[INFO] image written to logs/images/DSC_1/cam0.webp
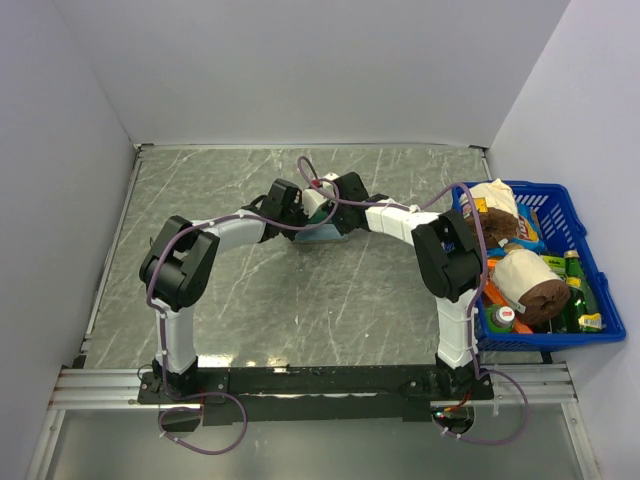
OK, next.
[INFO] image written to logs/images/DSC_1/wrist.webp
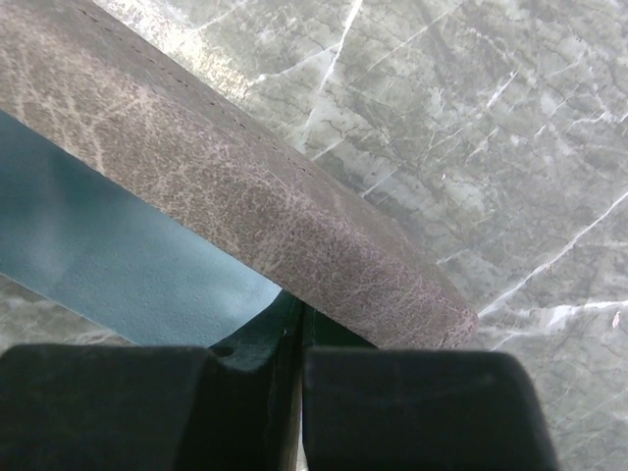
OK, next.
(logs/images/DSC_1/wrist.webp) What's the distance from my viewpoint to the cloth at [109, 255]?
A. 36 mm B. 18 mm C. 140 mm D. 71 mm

C

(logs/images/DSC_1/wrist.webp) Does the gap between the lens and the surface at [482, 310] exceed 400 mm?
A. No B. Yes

A

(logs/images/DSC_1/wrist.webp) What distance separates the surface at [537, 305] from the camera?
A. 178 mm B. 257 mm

A

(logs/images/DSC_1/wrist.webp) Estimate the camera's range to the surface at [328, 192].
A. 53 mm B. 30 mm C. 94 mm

C

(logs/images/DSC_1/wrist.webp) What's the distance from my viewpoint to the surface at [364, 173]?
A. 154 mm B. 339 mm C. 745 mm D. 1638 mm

A

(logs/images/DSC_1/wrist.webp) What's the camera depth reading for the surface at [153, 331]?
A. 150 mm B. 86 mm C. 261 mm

A

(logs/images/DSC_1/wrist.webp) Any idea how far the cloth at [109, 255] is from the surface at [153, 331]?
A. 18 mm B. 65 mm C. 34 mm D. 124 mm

C

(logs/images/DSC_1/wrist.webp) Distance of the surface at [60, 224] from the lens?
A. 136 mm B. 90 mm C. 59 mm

A

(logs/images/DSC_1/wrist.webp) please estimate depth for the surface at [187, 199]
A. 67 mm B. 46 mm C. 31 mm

A

